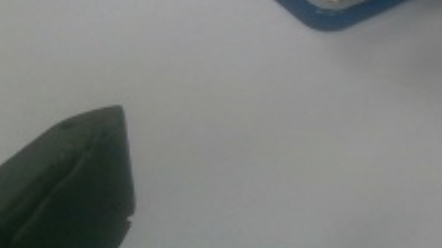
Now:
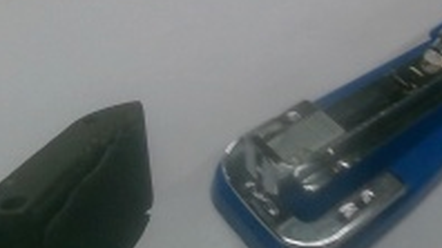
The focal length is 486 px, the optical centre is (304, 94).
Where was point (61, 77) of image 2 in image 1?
out of view
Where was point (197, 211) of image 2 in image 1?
out of view
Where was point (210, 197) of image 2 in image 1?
out of view
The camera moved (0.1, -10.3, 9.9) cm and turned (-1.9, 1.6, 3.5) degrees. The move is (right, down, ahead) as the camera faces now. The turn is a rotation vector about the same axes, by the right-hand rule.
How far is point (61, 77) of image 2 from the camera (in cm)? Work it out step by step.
In image 1: out of view, so can't triangulate
Depth ≈ 21.8 cm
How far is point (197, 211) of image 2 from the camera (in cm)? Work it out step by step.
In image 1: out of view, so can't triangulate
Depth ≈ 17.3 cm
